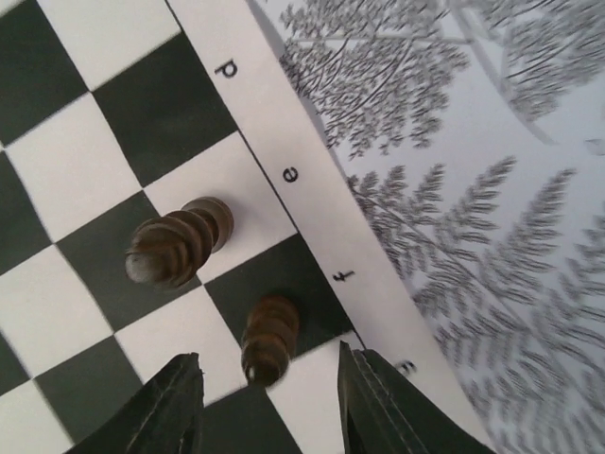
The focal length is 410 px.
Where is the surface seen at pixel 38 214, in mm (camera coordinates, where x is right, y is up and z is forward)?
(-91, 4, 132)

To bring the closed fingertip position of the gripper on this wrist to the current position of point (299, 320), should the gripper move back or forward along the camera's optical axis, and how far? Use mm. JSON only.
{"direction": "forward", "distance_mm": 39}

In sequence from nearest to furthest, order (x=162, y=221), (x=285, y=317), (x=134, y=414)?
(x=134, y=414) < (x=162, y=221) < (x=285, y=317)

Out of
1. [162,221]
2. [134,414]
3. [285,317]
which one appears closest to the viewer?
[134,414]

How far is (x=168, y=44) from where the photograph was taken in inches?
4.97

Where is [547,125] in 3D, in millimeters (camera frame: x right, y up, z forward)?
(74, 31, 128)

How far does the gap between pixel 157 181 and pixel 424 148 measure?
0.086 m

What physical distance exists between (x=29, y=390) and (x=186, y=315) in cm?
6.7

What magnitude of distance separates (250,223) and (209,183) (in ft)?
0.061

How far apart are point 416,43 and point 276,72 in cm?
4.3

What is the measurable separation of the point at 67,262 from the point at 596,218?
172 mm

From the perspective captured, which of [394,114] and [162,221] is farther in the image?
[394,114]

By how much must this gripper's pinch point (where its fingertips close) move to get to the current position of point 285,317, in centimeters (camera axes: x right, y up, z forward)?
(0.1, 0.8, 2.7)

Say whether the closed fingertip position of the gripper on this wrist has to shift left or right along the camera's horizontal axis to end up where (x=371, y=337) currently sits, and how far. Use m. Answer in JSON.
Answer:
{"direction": "right", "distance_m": 0.028}

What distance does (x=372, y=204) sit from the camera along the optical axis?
0.132 meters

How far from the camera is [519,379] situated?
13.6 cm

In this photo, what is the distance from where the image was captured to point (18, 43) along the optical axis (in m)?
0.127

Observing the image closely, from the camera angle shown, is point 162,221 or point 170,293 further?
point 170,293

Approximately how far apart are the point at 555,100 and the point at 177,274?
0.397ft

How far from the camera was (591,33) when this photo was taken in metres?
0.125

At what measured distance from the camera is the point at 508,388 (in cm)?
13.7

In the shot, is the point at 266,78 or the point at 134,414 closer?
the point at 134,414

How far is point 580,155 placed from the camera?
12.9 centimetres

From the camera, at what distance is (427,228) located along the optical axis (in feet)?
0.433

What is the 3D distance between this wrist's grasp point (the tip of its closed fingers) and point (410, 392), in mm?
34

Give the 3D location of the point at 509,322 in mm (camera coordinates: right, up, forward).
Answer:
(66, -30, 134)

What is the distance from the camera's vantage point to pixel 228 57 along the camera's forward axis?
0.126 metres
